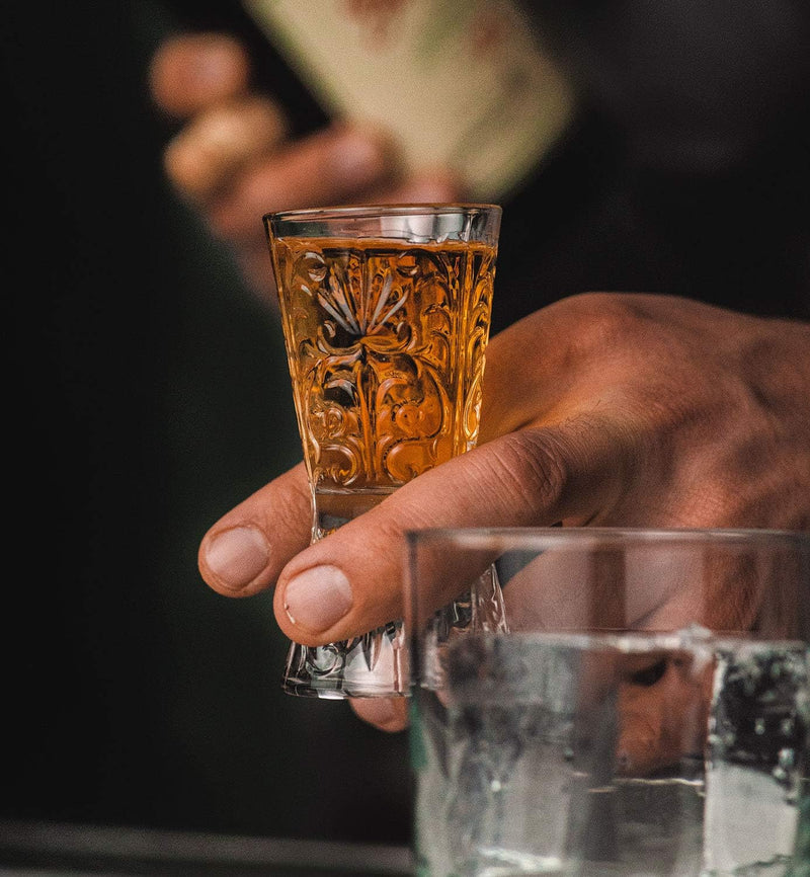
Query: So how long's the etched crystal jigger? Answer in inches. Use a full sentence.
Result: The maximum extent of the etched crystal jigger is roughly 3.8 in.
